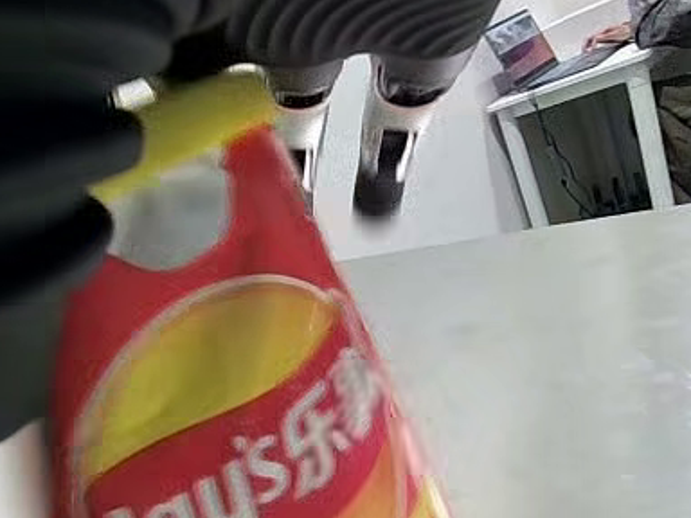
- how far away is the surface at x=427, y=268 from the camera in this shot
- Its depth is about 602 mm.
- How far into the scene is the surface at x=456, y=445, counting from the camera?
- I'd say 331 mm.
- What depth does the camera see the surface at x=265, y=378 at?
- It's roughly 97 mm from the lens.
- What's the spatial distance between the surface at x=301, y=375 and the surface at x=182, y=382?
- Roughly 21 mm in a straight line.
